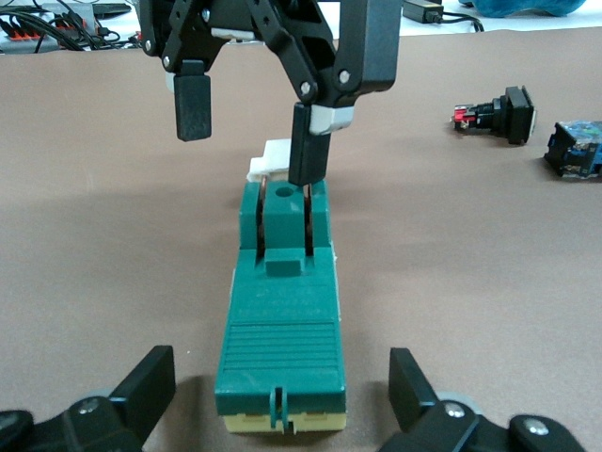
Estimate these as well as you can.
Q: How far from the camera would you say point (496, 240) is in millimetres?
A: 212 mm
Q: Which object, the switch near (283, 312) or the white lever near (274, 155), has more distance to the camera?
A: the white lever
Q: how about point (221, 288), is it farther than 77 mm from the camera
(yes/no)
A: yes
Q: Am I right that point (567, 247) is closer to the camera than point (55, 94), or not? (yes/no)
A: yes
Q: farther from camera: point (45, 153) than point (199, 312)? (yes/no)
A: yes
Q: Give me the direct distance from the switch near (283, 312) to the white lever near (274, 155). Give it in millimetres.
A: 91 mm
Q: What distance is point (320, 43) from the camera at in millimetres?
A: 171 mm
